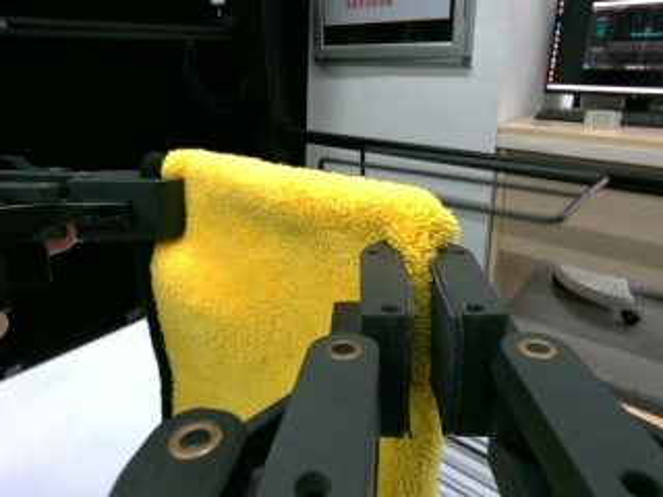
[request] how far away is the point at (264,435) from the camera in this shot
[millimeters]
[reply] The point at (264,435) sits about 67 millimeters away.
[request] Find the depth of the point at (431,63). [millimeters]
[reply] The point at (431,63) sits about 1435 millimeters away.
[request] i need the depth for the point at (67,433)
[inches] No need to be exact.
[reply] The point at (67,433) sits about 18 inches away.
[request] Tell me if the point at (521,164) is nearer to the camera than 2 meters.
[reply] Yes
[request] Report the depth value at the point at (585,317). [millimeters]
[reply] About 1677 millimeters.
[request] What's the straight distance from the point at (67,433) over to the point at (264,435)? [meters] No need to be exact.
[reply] Roughly 0.48 meters in a straight line.
